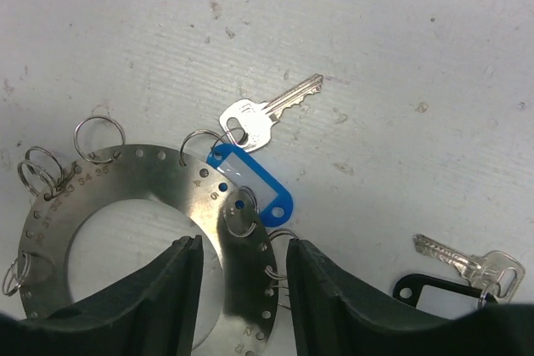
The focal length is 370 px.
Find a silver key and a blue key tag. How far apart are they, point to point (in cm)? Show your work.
Silver key: pixel (482, 269), depth ~ 17.3 cm
Blue key tag: pixel (227, 159), depth ~ 17.8 cm
Offset across the image ~ 13.2 cm
Depth offset = 17.8 - 17.3 = 0.5 cm
Distance = sqrt(offset across the image**2 + depth offset**2) = sqrt(13.2**2 + 0.5**2) = 13.2 cm
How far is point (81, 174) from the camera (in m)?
0.187
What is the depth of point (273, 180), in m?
0.177
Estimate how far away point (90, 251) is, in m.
0.193
